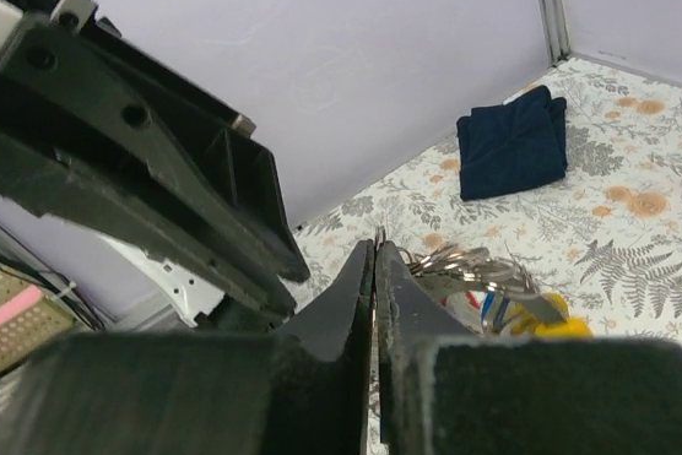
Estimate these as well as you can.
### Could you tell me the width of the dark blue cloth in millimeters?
171

